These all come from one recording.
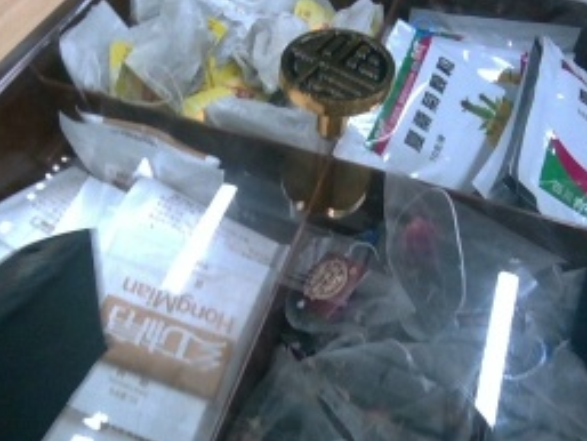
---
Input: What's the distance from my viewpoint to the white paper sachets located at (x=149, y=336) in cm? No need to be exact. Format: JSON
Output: {"result_cm": 16}
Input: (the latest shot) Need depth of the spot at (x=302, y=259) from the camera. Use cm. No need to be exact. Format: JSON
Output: {"result_cm": 17}
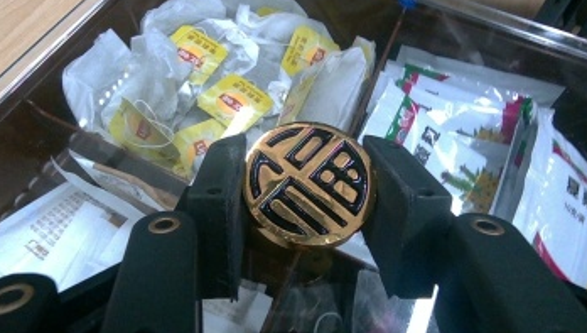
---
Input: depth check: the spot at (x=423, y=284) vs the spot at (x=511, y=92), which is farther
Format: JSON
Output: {"result": "spot at (x=511, y=92)"}
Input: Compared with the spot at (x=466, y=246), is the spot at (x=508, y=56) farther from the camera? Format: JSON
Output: {"result": true}
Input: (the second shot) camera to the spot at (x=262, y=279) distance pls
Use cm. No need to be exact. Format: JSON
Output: {"result_cm": 14}
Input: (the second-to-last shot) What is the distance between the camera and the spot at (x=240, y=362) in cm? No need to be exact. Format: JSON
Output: {"result_cm": 16}
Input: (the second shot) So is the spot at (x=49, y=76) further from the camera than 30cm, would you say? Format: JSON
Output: {"result": false}
